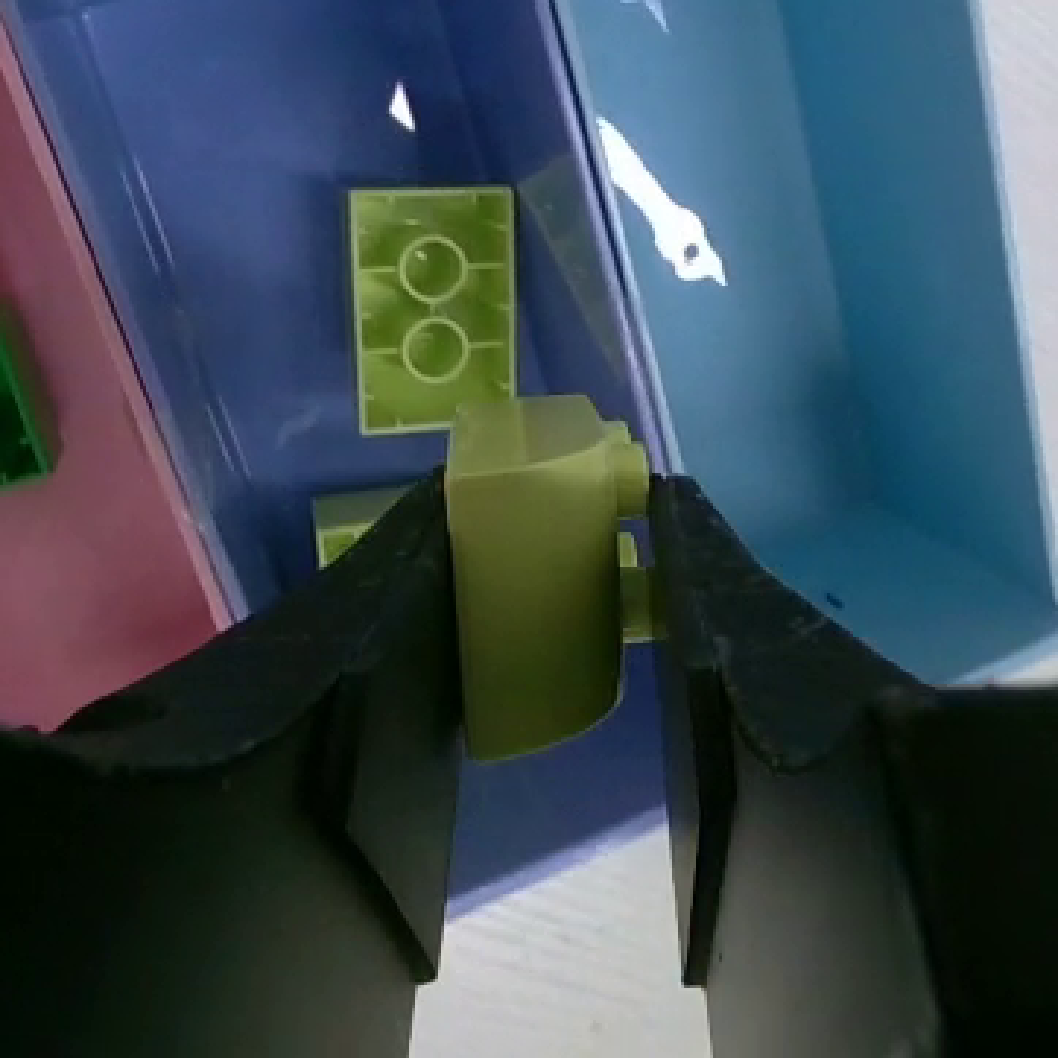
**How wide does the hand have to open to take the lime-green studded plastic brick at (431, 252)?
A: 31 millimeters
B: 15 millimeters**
A: 31 millimeters

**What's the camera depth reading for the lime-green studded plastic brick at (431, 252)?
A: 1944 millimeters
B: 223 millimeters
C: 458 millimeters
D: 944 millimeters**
B: 223 millimeters

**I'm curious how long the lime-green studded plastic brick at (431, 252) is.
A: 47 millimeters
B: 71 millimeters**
A: 47 millimeters

